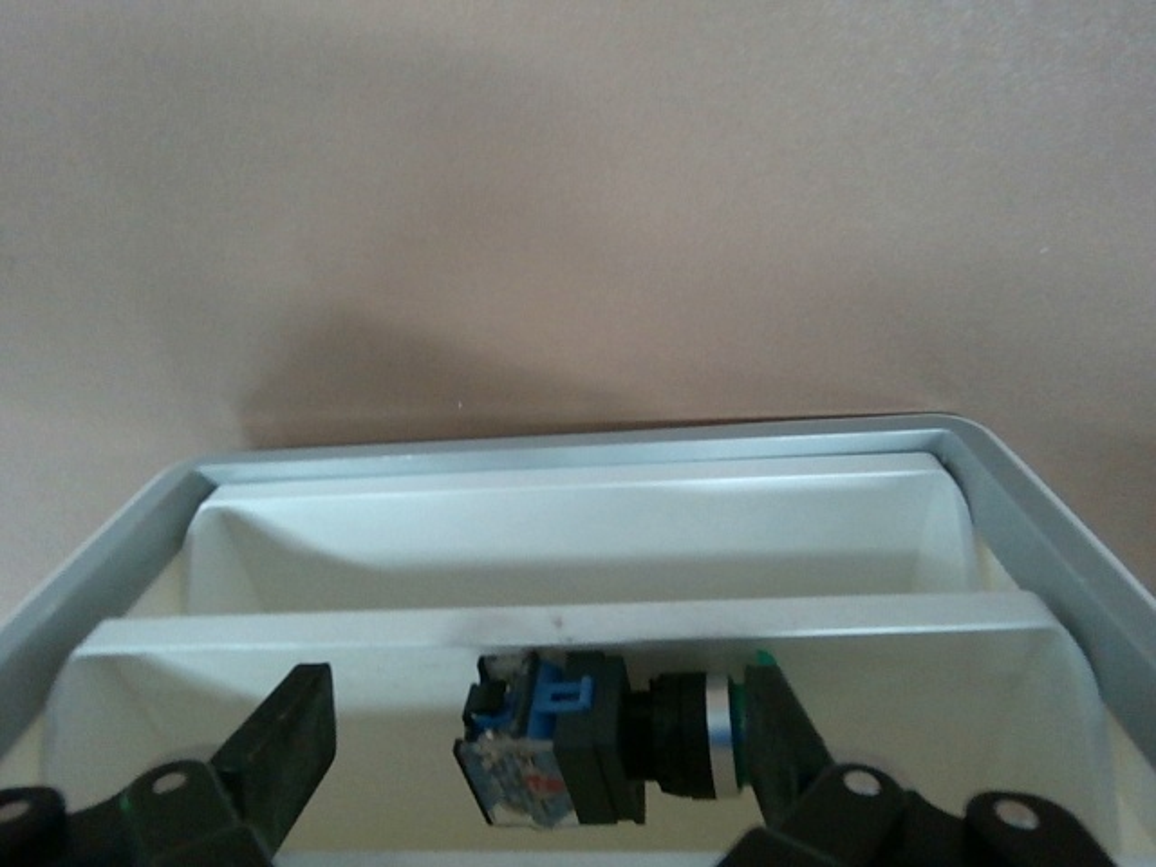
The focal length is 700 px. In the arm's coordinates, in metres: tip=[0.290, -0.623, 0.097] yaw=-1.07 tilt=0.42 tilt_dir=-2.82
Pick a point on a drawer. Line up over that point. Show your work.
Drawer: at (578, 542)
Where the gripper would land: (539, 705)
Offset right in the picture ≈ 0.002 m
Offset up in the picture ≈ -0.016 m (measured parallel to the ground, though from here the point appears above the landing spot)
Picture right, in the arm's axes = (cos(yaw), sin(yaw)) = (cos(-1.07), sin(-1.07)) = (0.480, -0.877)
Picture up, in the arm's axes = (-sin(yaw), cos(yaw)) = (0.877, 0.480)
Move = offset right × picture right + offset up × picture up = 0.002 × (0.480, -0.877) + (-0.016) × (0.877, 0.480) = (-0.013, -0.009) m
Goal = tip + move = (0.290, -0.623) + (-0.013, -0.009) = (0.277, -0.632) m
Length of the move = √((-0.013)² + (-0.009)²) = 0.016 m
Lined up already (within 0.02 m)? 0.016 < 0.02, so yes
